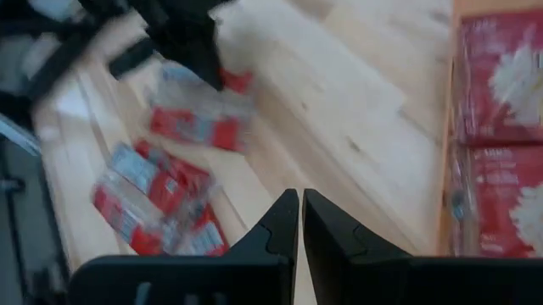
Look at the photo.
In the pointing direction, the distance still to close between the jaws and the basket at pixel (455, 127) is 117 mm.
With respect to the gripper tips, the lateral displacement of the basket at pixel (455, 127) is 132 mm to the right.
